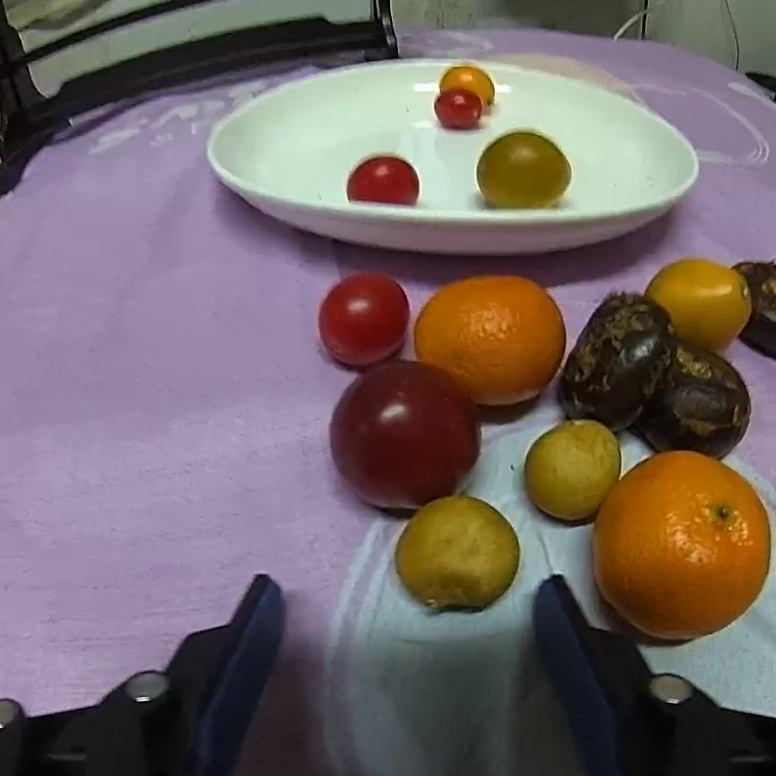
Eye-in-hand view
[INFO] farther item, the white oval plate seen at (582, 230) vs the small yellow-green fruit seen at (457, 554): white oval plate
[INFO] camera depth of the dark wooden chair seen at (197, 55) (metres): 0.345
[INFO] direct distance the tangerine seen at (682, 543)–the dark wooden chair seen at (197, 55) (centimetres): 49.4
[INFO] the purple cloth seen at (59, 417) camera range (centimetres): 16.5
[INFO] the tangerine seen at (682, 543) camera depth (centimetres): 10.1
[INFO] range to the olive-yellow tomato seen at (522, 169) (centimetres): 19.8
